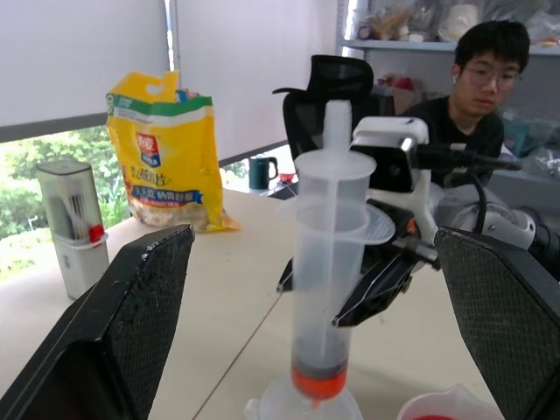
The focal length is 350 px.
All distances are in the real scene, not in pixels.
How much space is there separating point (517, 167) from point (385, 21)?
155.1cm

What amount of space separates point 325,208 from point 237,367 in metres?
0.282

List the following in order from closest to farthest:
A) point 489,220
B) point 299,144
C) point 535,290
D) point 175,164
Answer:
point 535,290 → point 489,220 → point 175,164 → point 299,144

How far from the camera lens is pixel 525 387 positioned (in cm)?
6.4

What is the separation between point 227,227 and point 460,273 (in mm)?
586

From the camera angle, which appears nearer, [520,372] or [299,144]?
[520,372]

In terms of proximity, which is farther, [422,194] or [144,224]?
[144,224]

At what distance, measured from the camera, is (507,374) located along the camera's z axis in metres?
0.069

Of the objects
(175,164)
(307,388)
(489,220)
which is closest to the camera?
(307,388)

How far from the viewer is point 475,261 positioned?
3.16 inches

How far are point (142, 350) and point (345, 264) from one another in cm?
12.3

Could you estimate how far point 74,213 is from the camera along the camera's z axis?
16.27 inches

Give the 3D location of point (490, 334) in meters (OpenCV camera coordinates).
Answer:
(0.047, 0.027, 0.075)

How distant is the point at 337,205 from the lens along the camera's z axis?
0.164 meters

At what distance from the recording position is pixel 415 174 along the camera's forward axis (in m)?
0.214

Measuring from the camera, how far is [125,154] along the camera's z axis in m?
0.598

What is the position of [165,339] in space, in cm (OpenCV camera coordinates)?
(-2.6, 2.9, 7.9)

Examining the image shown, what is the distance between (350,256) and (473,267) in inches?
3.77

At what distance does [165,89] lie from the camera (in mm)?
539

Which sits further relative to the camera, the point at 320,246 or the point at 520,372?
the point at 320,246

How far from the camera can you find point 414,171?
213mm

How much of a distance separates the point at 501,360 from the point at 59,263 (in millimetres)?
496

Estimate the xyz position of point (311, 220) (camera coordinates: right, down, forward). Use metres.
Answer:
(0.016, 0.003, 0.167)
